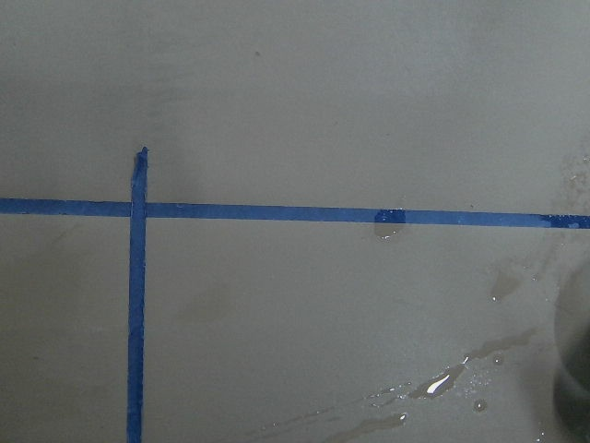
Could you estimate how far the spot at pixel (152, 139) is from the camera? ~0.288 metres
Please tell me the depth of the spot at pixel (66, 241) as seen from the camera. ~0.282 metres
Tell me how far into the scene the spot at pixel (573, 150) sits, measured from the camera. ~0.331 metres
